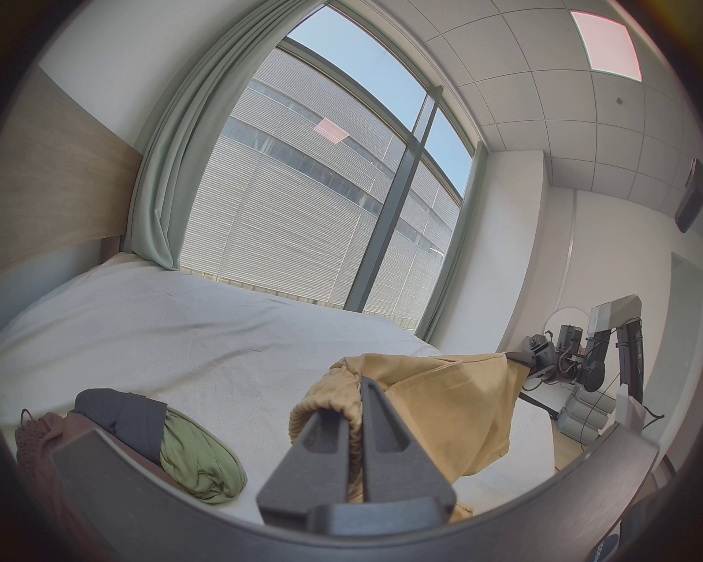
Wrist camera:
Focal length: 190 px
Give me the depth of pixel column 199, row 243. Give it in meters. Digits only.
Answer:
0.872
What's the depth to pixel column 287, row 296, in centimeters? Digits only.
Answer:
130.1
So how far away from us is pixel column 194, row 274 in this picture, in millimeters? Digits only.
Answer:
873
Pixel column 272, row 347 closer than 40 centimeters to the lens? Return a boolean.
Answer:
false
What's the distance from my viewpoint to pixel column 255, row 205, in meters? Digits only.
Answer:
1.014
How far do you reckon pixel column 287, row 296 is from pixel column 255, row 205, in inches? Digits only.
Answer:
25.2
